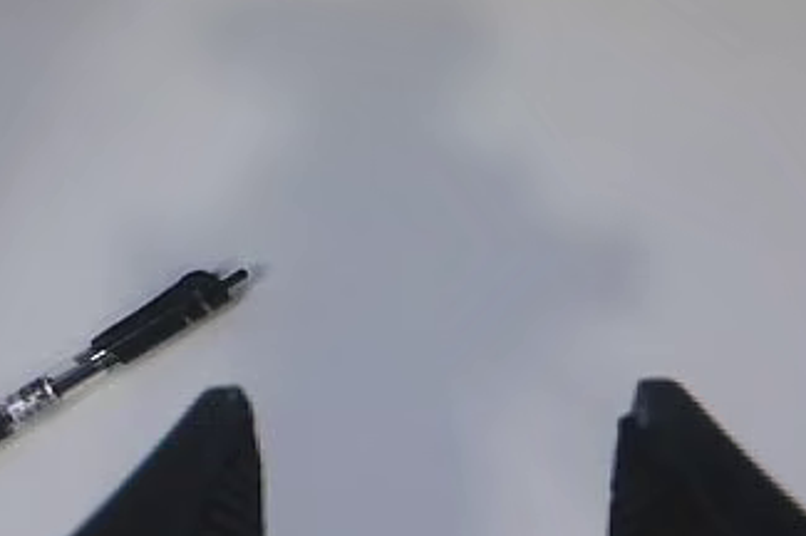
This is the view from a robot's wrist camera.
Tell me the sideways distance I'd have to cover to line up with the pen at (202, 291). Roughly 0.074 m left for the pen at (202, 291).
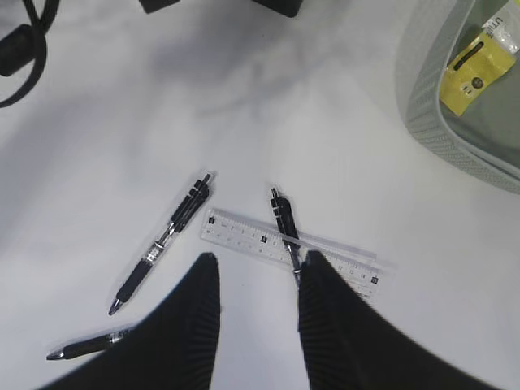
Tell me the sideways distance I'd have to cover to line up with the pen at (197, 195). Roughly 0.049 m left for the pen at (197, 195).
